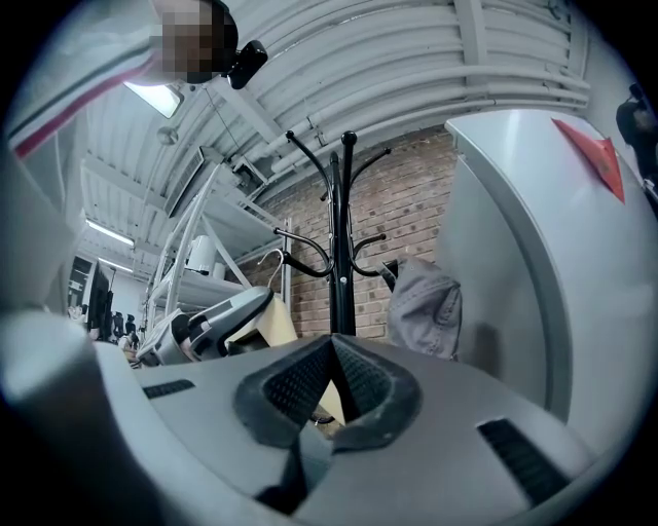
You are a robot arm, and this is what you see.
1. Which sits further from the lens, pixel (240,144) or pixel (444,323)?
pixel (240,144)
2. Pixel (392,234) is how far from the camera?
approximately 0.822 meters
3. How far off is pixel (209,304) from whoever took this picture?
approximately 1.134 meters
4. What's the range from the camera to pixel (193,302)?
approximately 1.045 meters
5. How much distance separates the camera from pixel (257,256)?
approximately 1.299 meters
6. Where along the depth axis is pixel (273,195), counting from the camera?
approximately 1.552 meters
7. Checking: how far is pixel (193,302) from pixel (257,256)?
approximately 0.694 meters
